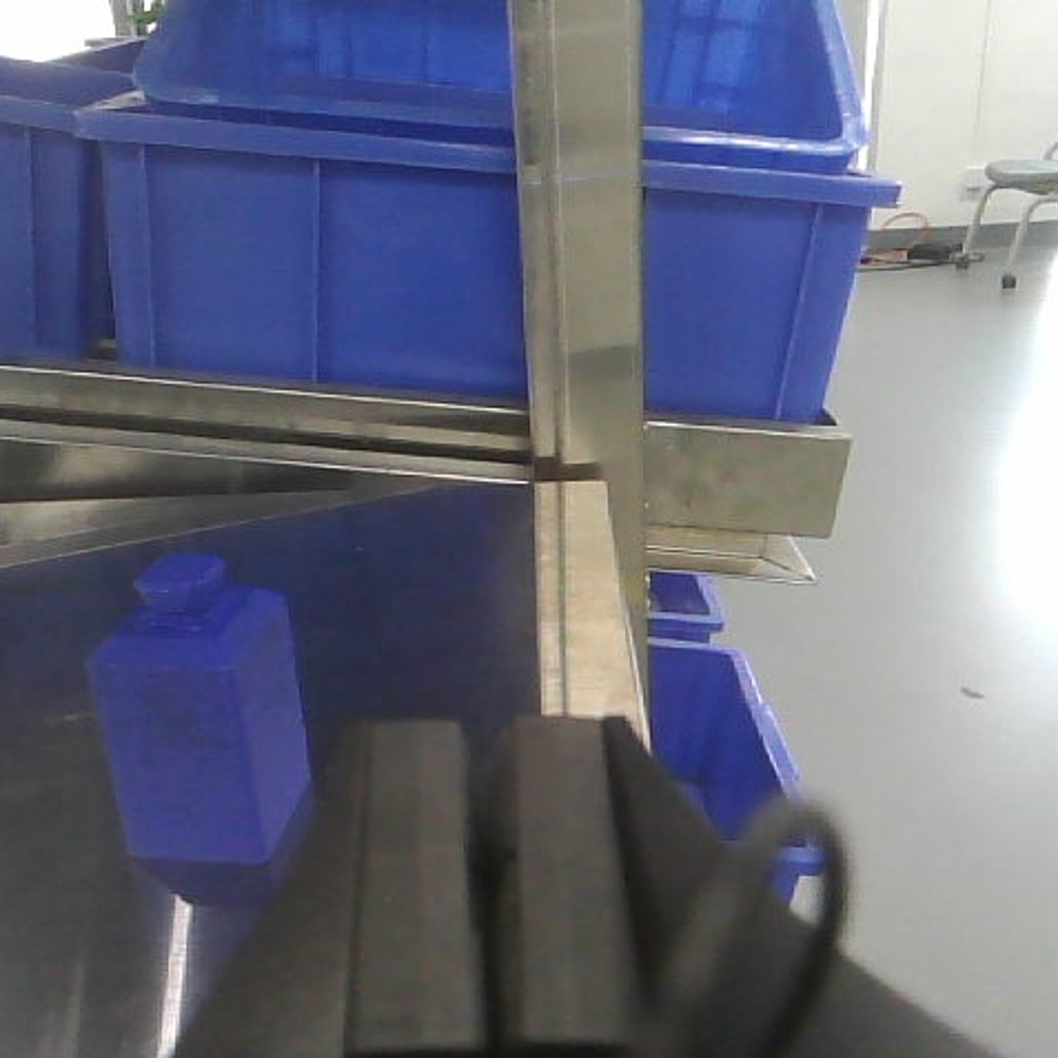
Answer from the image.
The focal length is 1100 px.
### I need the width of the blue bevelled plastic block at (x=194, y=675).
57 mm

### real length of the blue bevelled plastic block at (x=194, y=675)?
93 mm

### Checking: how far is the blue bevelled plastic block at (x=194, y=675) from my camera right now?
303 mm

